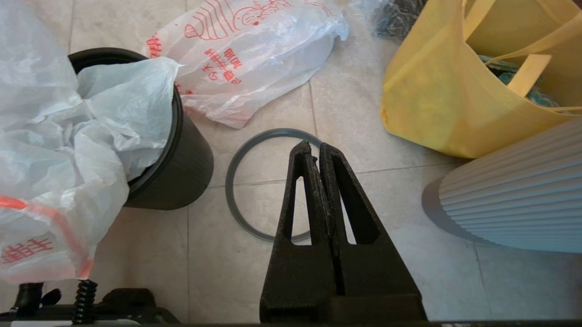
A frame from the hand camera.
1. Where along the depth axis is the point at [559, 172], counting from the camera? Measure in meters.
0.313 m
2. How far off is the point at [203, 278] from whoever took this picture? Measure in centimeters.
62.6 cm
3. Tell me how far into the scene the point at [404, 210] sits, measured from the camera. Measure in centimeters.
64.6 cm
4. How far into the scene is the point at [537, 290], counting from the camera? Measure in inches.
23.4 in
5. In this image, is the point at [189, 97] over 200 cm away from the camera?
no
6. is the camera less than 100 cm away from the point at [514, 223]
yes
